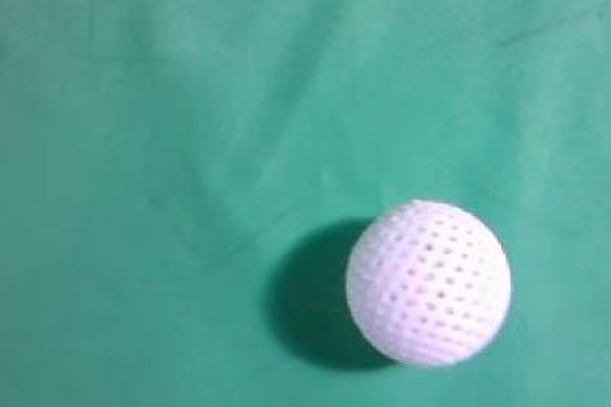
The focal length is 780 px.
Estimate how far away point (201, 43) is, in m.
0.220
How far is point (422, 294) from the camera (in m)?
0.176
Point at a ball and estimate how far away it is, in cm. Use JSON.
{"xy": [428, 275], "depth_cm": 17.6}
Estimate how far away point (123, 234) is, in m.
0.219
